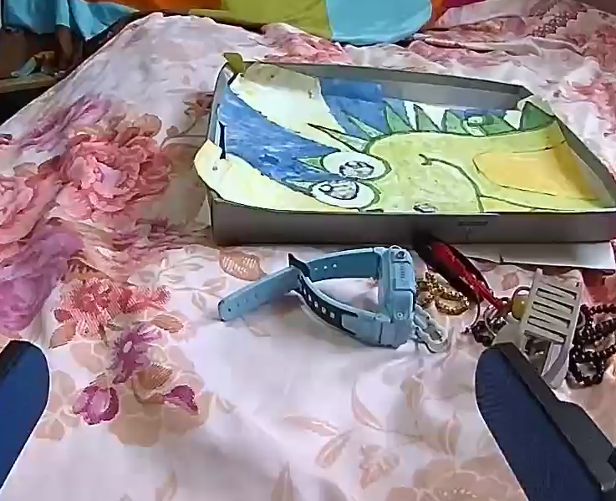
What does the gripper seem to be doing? Probably reaching to pick something up
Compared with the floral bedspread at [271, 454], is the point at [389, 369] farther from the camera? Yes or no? yes
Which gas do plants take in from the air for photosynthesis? Carbon dioxide
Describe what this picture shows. A gripper reaches over a flowery bed cover holding a light blue watch, some beaded items, a beige slatted object and a shallow grey box with a colourful cartoon drawing in it.
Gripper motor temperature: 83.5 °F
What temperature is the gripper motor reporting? The gripper motor is at 83.5 °F.
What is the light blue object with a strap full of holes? A wristwatch
